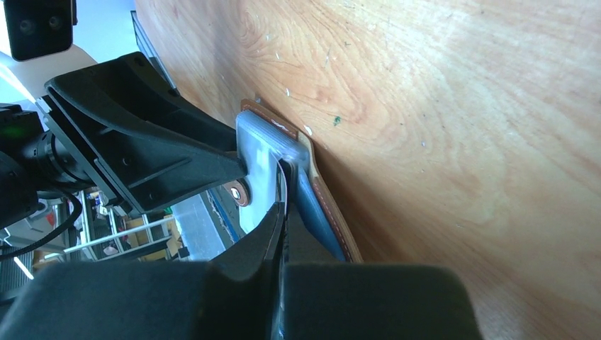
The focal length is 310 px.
**Question:** Do you think the spot at (60, 83) or the spot at (115, 230) is closer to the camera?
**Answer:** the spot at (60, 83)

**Question:** Can you estimate how far the spot at (32, 91) is from the spot at (236, 136)?
**Answer:** 130 mm

**Question:** How much distance separates the camera from the spot at (113, 56)?
**Answer:** 698 mm

**Question:** i need the depth for the spot at (546, 280)
**Answer:** 78 mm

**Question:** How far from the camera would you say the spot at (257, 32) is?
**Answer:** 183 mm

